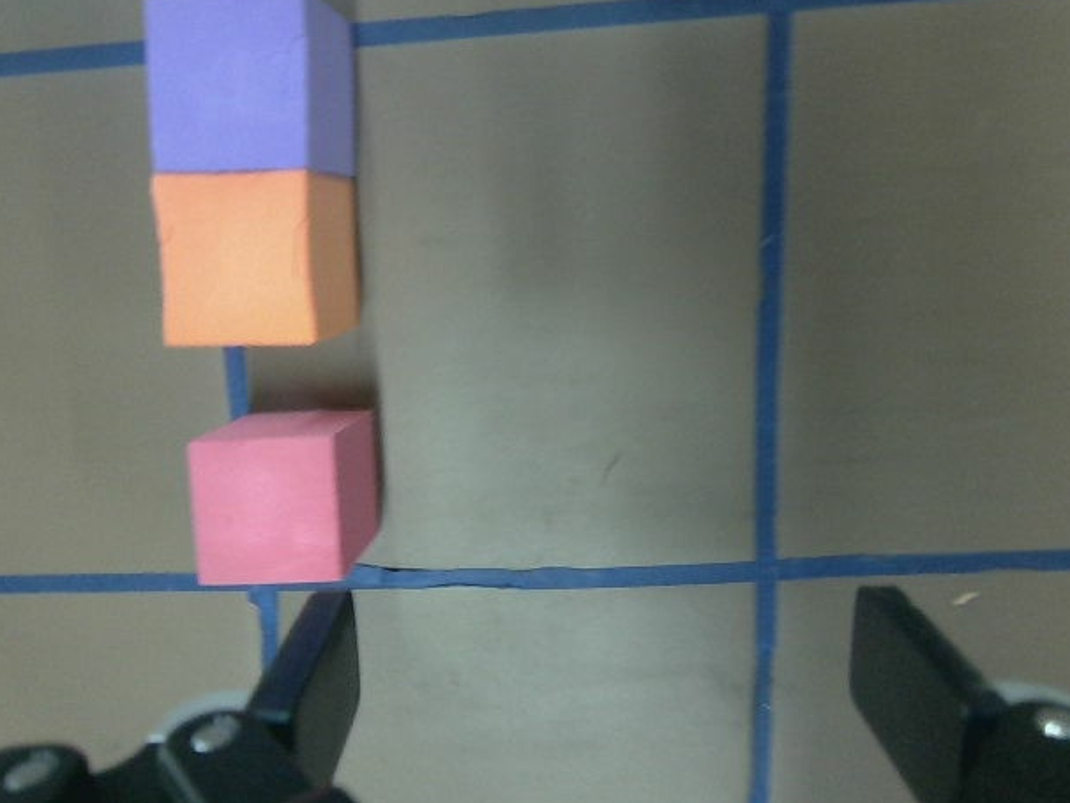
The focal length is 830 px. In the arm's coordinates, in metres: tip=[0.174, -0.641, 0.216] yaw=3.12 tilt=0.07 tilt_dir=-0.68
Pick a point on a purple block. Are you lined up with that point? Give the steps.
Purple block: at (249, 67)
Spot straight below the gripper: (607, 413)
Offset right in the image: about -0.121 m
Offset up in the image: about 0.134 m
Image right, in the arm's axes = (cos(yaw), sin(yaw)) = (cos(3.12), sin(3.12)) = (-1.000, 0.022)
Image up, in the arm's axes = (-sin(yaw), cos(yaw)) = (-0.022, -1.000)
Move = offset right * image right + offset up * image up = -0.121 * (-1.000, 0.022) + 0.134 * (-0.022, -1.000) = (0.118, -0.137) m
New position = tip + move = (0.174, -0.641) + (0.118, -0.137) = (0.292, -0.778) m
Distance to move = sqrt(0.118^2 + (-0.137)^2) = 0.181 m
Lined up (within 0.02 m)? 0.181 >= 0.02, so no
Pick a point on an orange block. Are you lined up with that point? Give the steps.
Orange block: at (256, 244)
Spot straight below the gripper: (607, 413)
Offset right in the image: about -0.125 m
Offset up in the image: about 0.074 m
Image right, in the arm's axes = (cos(yaw), sin(yaw)) = (cos(3.12), sin(3.12)) = (-1.000, 0.022)
Image up, in the arm's axes = (-sin(yaw), cos(yaw)) = (-0.022, -1.000)
Move = offset right * image right + offset up * image up = -0.125 * (-1.000, 0.022) + 0.074 * (-0.022, -1.000) = (0.123, -0.077) m
New position = tip + move = (0.174, -0.641) + (0.123, -0.077) = (0.297, -0.718) m
Distance to move = sqrt(0.123^2 + (-0.077)^2) = 0.145 m
Lined up (within 0.02 m)? 0.145 >= 0.02, so no
